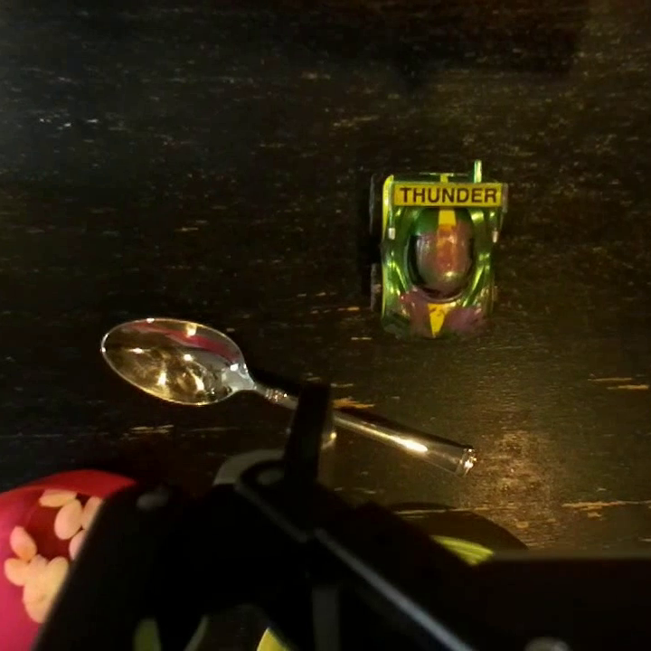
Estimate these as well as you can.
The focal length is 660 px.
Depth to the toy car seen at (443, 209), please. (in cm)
Roughly 28.8 cm.

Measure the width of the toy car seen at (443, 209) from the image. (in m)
Probably around 0.050 m.

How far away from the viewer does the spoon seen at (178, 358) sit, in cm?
31.9 cm.

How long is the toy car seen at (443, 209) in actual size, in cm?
Approximately 7.5 cm.

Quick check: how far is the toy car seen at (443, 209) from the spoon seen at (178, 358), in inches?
Close to 5.7 in.

